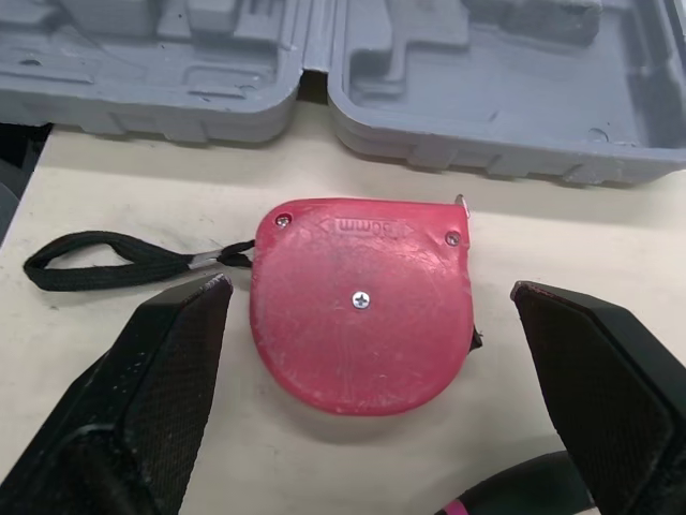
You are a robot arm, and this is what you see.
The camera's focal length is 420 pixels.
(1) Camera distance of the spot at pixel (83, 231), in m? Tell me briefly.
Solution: It's 0.124 m away.
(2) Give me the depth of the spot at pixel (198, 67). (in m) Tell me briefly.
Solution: Approximately 0.135 m.
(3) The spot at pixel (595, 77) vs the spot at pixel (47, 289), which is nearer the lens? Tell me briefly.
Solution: That's the spot at pixel (47, 289).
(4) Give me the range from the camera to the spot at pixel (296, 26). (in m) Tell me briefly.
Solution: Approximately 0.125 m.
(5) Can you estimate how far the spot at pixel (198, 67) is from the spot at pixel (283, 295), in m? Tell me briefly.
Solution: About 0.084 m.
